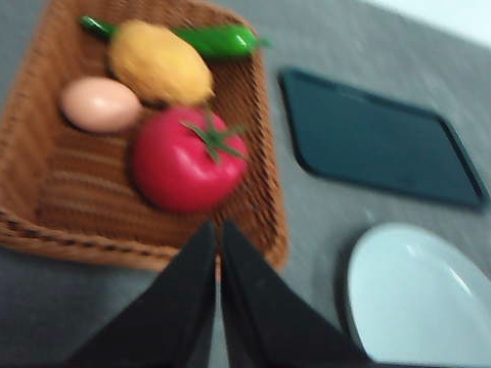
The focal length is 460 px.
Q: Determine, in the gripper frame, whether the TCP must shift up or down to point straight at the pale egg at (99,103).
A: The gripper should go down.
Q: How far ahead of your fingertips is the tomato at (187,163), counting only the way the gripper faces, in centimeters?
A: About 17.2 cm along the axis.
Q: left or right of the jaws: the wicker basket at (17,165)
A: Pretty sure it's left.
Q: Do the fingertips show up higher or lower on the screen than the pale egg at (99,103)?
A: The fingertips are lower in the picture.
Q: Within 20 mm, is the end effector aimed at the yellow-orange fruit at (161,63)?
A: nope
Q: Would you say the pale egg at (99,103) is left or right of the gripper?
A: Left, no doubt.
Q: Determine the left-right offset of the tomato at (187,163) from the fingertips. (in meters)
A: Best guess: 0.021 m left.
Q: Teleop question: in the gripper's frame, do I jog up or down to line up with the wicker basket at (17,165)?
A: Shift down.
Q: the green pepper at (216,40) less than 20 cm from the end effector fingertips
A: nope
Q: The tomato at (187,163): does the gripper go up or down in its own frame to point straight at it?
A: It's down.
